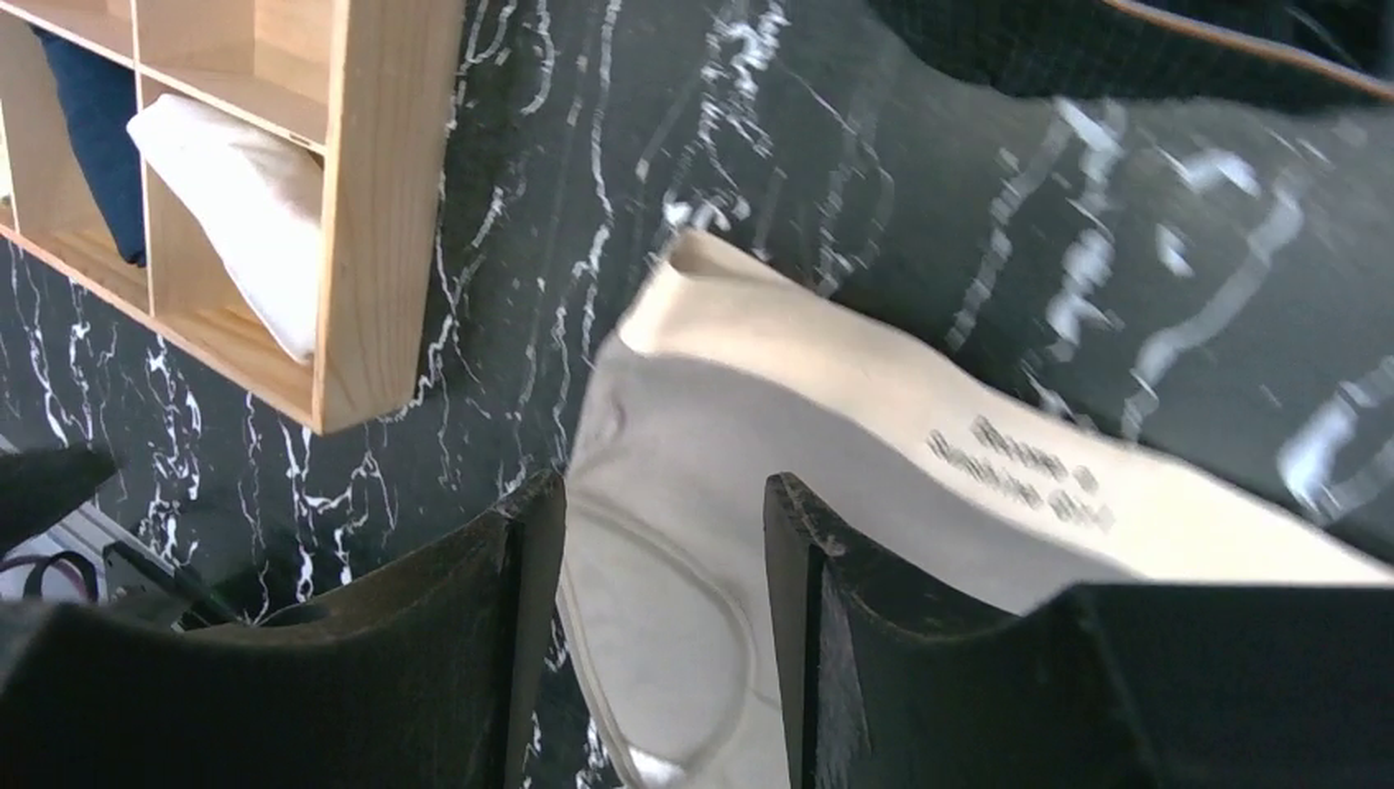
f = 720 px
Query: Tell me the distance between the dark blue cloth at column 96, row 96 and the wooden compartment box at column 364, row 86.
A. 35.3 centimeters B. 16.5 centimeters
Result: B.
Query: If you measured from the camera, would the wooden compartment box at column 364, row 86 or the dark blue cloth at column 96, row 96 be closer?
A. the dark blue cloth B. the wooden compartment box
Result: B.
